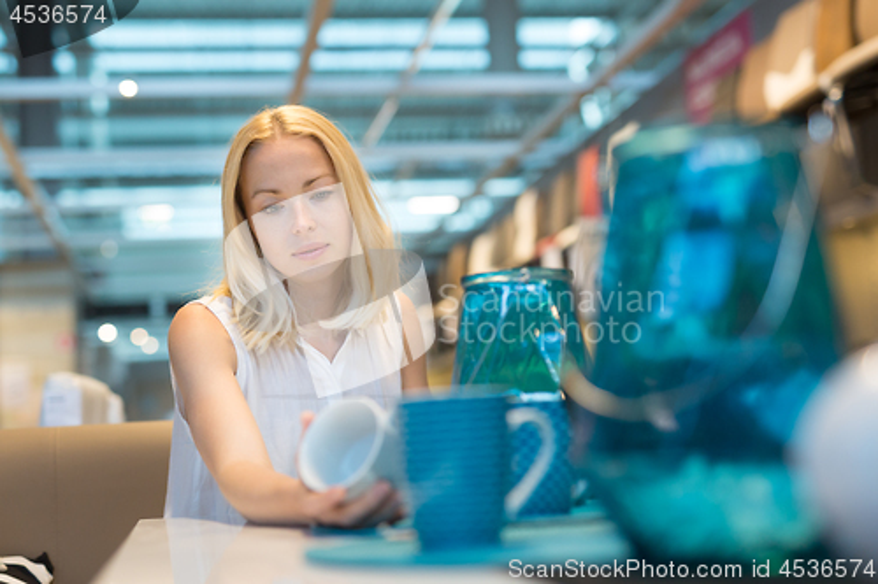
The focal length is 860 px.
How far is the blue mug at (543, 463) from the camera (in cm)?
61.9
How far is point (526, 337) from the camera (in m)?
0.65
